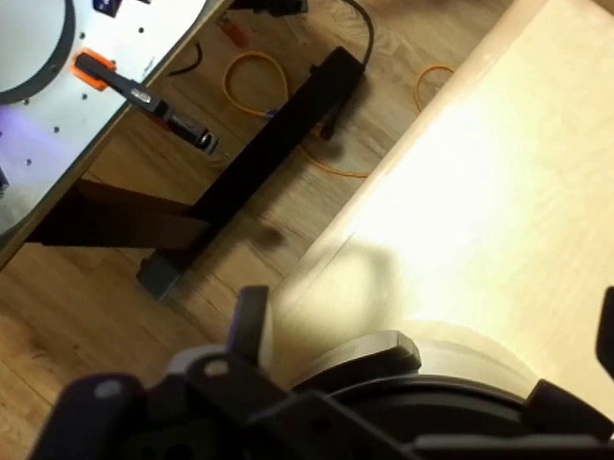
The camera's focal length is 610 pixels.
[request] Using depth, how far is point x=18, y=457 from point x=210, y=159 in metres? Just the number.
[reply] 0.85
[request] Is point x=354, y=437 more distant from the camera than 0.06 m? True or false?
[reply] True
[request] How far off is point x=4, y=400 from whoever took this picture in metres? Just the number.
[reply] 1.48
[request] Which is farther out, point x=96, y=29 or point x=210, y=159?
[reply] point x=210, y=159
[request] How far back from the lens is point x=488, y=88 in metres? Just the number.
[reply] 0.56
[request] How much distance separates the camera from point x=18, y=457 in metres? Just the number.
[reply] 1.47
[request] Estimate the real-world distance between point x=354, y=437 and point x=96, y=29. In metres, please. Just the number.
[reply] 0.56
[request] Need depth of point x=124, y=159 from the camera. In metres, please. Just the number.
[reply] 1.47
